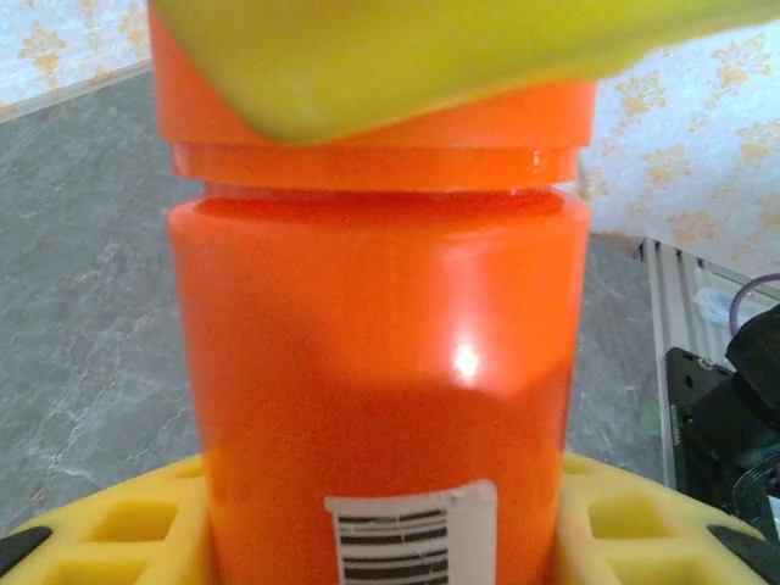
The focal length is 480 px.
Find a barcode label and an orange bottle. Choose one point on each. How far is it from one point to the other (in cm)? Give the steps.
Barcode label: pixel (427, 539), depth ≈ 5.2 cm
Orange bottle: pixel (380, 283), depth ≈ 4.4 cm
Difference in the image plane ≈ 2.8 cm
Depth difference = 5.2 − 4.4 = 0.8 cm
Straight-line distance = √(difference in the image plane² + depth difference²) = √(2.8² + 0.8²) = 2.9 cm
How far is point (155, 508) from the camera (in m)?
0.067
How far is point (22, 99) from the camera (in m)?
0.540
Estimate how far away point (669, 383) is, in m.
0.449
